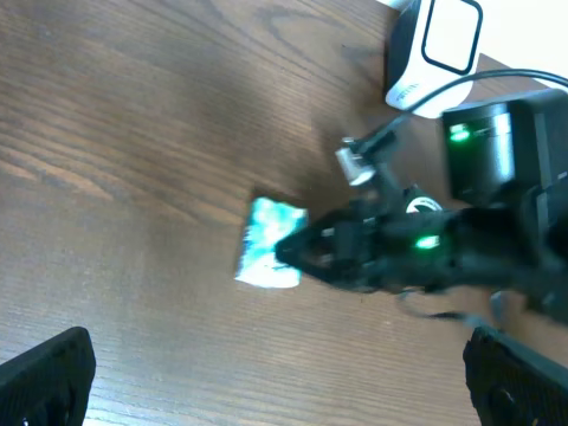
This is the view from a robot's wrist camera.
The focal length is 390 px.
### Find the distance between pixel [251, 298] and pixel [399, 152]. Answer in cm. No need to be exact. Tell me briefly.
Best guess: 25 centimeters.

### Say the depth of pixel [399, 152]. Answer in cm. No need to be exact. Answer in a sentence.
The depth is 46 centimeters.

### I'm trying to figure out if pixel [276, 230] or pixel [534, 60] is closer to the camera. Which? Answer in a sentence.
Pixel [276, 230] is the nearer one.

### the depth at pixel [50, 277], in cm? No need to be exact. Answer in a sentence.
I'd estimate 30 centimeters.

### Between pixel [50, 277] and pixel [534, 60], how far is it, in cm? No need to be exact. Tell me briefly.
Estimated: 67 centimeters.

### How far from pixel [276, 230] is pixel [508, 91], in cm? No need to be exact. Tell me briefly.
Straight line: 44 centimeters.

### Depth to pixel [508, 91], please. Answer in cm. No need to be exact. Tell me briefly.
Around 56 centimeters.

